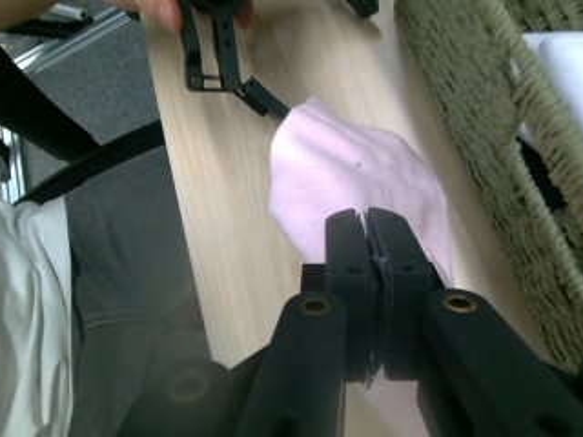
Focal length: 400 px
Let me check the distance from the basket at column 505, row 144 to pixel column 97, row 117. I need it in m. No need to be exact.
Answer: 1.35 m
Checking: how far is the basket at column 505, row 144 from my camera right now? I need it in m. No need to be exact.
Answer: 0.16 m
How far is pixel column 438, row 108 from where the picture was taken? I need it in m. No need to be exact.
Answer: 0.25 m
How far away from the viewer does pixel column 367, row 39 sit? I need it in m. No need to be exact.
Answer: 0.28 m
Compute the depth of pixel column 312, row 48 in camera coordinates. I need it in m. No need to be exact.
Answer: 0.29 m
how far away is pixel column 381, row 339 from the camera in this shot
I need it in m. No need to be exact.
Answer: 0.08 m
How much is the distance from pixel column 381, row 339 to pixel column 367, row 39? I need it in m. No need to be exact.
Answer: 0.25 m
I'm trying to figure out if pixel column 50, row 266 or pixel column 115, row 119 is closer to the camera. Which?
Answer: pixel column 50, row 266
